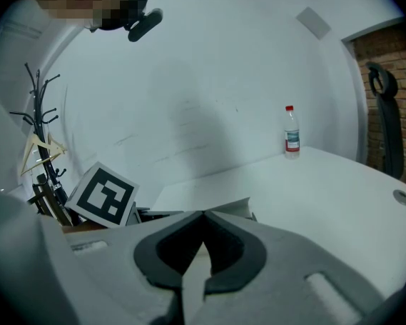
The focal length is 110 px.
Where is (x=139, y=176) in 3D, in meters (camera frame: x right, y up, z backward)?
(-0.334, -0.075, -0.522)

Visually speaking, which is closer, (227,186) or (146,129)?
(227,186)

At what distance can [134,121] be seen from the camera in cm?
44.2

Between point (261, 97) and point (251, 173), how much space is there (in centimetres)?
35.3

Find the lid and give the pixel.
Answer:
[221, 208]

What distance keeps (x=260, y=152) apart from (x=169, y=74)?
56.0cm

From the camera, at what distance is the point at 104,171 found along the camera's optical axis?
0.100 metres

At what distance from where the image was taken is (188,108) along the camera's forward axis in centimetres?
43.0

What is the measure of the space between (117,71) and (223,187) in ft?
2.490

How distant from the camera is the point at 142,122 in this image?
0.445 m

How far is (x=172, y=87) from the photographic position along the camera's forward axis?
15.71 inches

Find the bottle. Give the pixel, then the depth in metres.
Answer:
(290, 136), 0.365 metres

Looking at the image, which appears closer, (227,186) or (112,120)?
(227,186)

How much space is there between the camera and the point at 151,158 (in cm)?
49.4

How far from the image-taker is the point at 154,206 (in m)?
0.390

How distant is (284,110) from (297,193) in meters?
0.419

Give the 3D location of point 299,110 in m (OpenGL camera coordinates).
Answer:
(0.516, 0.270, -0.420)

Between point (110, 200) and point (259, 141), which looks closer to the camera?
point (110, 200)

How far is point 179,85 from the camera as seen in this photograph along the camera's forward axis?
399 mm
